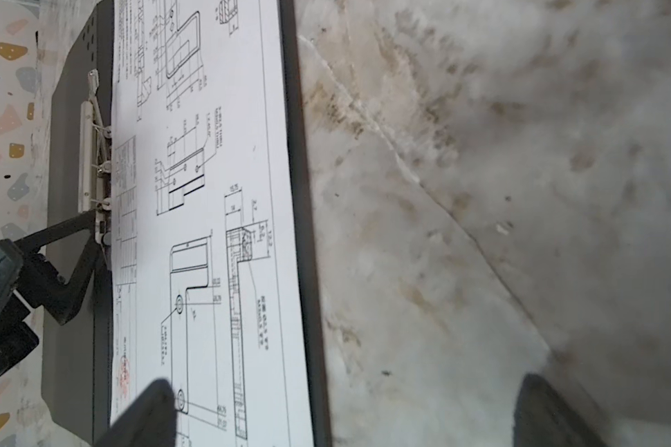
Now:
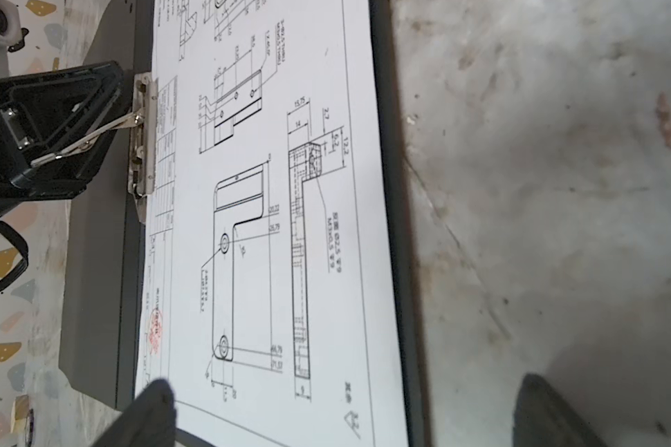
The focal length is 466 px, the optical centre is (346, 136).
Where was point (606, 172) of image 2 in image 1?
out of view
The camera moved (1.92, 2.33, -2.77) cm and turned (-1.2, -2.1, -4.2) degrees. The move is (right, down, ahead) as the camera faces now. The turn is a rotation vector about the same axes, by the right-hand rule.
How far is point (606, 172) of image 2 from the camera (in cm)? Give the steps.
In image 1: out of view, so can't triangulate
Estimated depth ≈ 9.0 cm
